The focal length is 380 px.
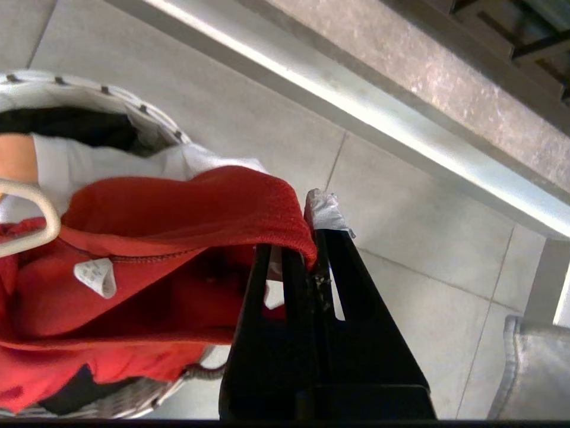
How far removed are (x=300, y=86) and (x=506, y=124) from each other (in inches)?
14.93

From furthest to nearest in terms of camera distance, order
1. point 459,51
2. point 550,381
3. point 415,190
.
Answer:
point 415,190 → point 459,51 → point 550,381

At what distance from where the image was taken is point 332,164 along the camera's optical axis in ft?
2.853

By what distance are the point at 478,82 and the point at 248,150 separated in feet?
1.416

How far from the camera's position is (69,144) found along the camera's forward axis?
356 millimetres

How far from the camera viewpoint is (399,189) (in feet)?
3.111

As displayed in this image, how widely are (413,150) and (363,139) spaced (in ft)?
0.378

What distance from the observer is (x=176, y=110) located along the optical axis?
28.62 inches

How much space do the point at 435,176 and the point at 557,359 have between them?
0.569 meters

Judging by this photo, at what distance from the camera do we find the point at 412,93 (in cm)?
60.5

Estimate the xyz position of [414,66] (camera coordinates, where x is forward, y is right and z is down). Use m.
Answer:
(0.598, 0.200, -0.228)

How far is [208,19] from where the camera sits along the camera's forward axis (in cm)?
63.9

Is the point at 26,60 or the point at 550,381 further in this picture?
the point at 26,60

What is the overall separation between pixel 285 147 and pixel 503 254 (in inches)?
28.52

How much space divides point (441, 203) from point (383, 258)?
0.225m

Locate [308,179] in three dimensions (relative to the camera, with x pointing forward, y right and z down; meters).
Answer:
(0.847, 0.052, -0.076)

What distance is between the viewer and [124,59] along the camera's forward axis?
686mm

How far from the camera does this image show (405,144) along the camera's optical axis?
868mm

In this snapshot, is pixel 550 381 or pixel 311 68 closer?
pixel 550 381

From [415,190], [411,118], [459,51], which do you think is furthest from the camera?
[415,190]

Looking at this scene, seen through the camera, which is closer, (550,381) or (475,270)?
(550,381)

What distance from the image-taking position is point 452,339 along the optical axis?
40.65 inches

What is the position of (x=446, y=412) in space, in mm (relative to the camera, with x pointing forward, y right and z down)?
(1037, 434, 531)
